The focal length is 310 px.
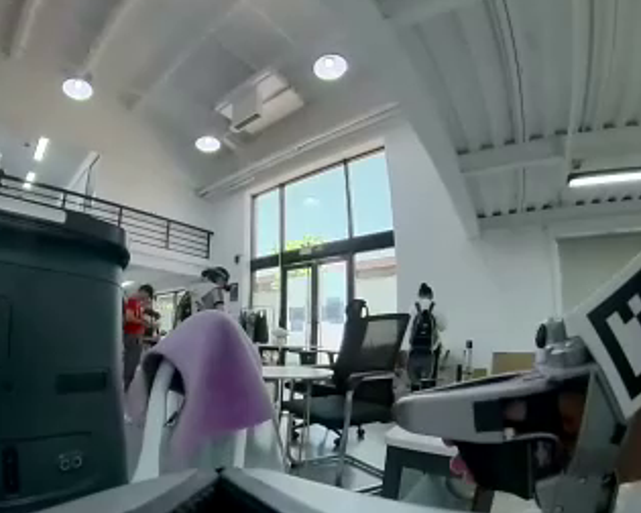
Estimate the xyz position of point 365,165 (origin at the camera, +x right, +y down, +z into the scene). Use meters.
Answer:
(0.842, -1.635, 5.839)

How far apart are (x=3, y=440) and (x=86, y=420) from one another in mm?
164

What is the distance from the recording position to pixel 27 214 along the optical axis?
33.8 centimetres

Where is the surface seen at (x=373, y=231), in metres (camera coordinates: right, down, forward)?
(0.904, -0.436, 5.533)

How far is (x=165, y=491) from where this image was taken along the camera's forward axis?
0.221 ft

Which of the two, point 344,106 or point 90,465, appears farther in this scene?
point 344,106

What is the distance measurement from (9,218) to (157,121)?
6.550m

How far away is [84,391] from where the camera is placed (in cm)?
41.7

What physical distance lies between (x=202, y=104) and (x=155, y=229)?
2665mm

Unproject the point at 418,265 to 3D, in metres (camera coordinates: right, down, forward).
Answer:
(1.458, 0.115, 4.806)

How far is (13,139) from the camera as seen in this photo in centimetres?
345.1

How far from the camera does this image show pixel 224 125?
237.40 inches

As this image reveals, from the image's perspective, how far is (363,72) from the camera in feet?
16.851

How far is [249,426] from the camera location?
0.939 ft

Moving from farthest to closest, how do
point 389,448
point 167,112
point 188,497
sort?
point 167,112
point 389,448
point 188,497

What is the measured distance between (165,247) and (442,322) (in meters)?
5.246

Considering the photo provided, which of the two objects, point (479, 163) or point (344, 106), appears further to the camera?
point (344, 106)

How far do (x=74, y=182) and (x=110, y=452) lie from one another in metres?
6.143

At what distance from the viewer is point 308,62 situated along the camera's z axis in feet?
15.794

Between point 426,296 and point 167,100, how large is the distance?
17.946 ft

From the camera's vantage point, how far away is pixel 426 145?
266.6 centimetres

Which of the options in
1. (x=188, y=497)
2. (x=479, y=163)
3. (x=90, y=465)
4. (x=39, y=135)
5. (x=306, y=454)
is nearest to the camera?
(x=188, y=497)

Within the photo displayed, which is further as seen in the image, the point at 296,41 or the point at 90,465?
the point at 296,41
